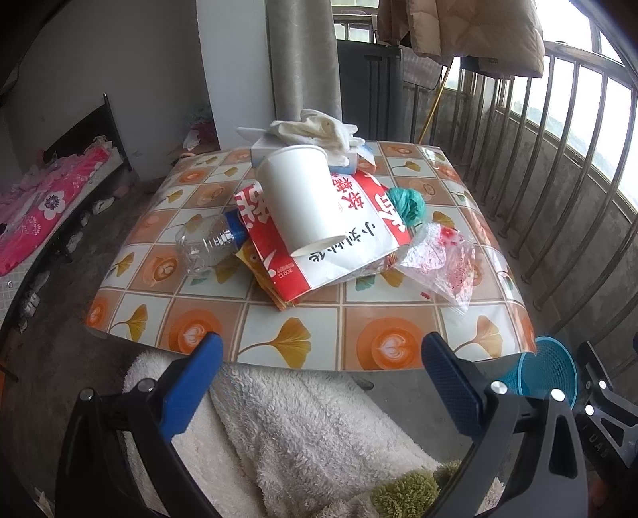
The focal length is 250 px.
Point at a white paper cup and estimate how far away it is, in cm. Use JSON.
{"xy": [300, 195], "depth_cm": 18.4}
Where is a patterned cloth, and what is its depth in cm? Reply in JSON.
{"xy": [371, 322], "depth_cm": 22.4}
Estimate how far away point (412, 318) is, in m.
0.223
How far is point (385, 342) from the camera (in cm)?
20.9
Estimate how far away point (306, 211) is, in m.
0.185
